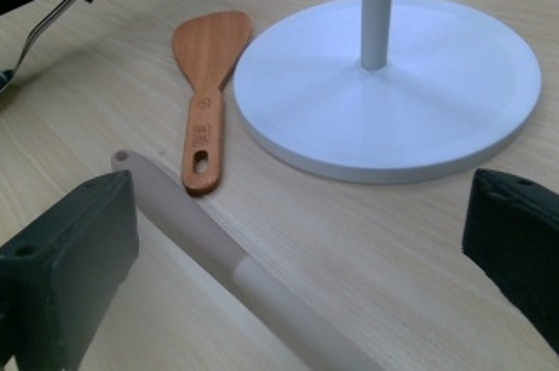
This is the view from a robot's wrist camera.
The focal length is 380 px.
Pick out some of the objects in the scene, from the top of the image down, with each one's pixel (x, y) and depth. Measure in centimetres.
1. wooden spatula: [207, 49]; 32.7 cm
2. beige utensil handle: [202, 155]; 24.0 cm
3. beige utensil handle: [158, 196]; 22.5 cm

